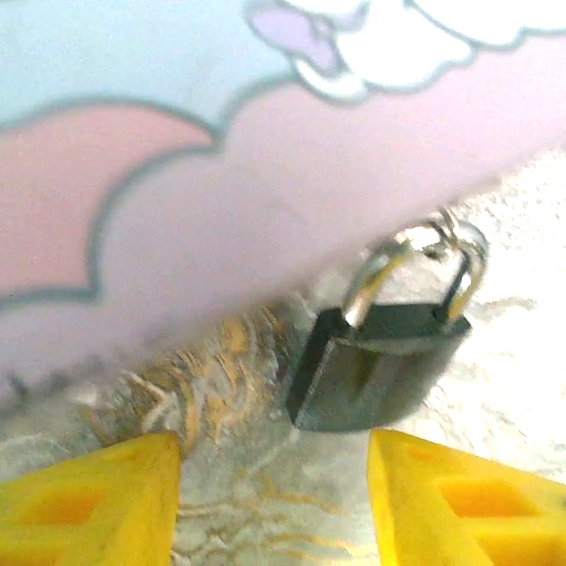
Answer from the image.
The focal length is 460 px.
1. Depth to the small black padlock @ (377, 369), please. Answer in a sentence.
I'd estimate 8.7 centimetres.
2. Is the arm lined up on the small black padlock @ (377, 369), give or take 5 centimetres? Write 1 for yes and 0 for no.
1
